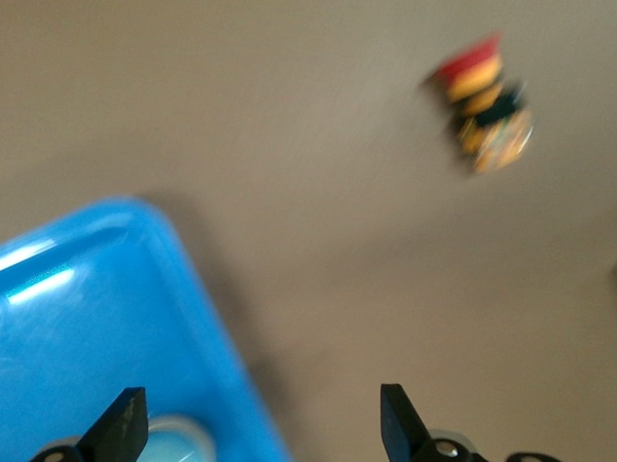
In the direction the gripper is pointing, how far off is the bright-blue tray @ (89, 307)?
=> 0.107 metres.
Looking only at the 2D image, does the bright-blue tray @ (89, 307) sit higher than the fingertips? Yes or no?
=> Yes.
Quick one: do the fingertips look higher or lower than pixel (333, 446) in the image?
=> Higher.
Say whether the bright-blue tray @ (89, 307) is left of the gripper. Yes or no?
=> Yes.
